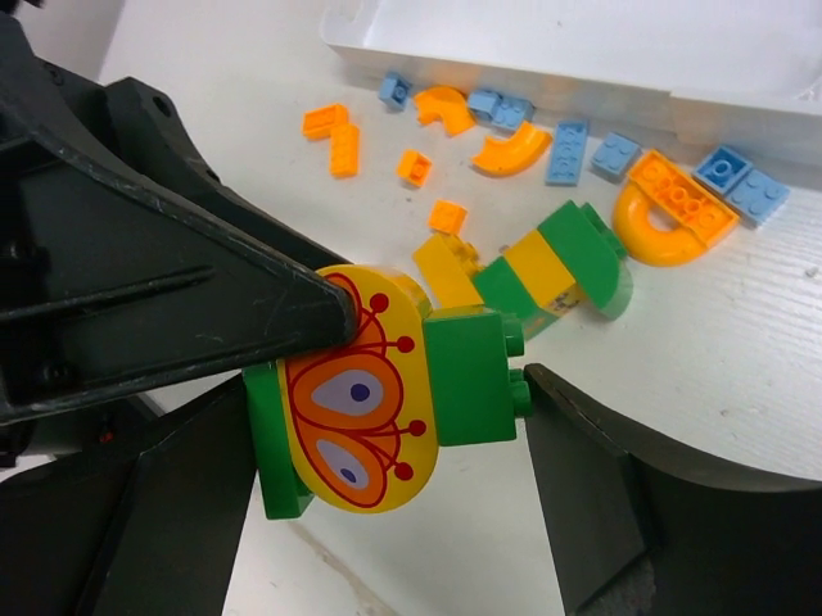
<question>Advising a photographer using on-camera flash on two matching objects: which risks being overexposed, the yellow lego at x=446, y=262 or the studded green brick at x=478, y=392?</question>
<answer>the studded green brick</answer>
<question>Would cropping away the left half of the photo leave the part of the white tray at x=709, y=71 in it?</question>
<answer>yes</answer>
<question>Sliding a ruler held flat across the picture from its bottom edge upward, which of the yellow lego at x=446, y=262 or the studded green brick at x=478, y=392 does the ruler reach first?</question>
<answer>the studded green brick</answer>
